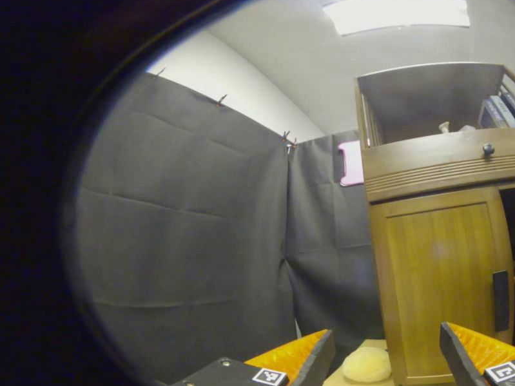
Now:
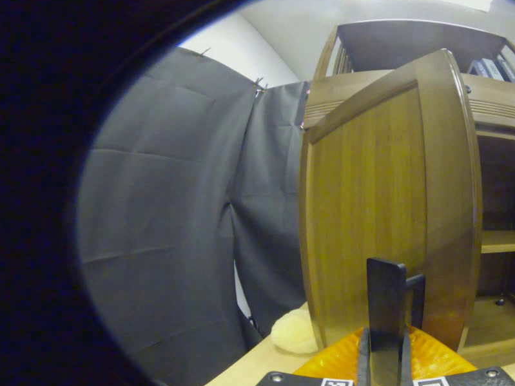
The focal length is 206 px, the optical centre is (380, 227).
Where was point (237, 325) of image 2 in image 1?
hidden
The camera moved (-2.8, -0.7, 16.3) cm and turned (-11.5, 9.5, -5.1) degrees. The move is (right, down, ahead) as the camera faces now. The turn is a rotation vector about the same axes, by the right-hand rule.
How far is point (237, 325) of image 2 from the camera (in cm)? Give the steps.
In image 1: hidden, so can't triangulate
Depth by eye ≈ 72.1 cm
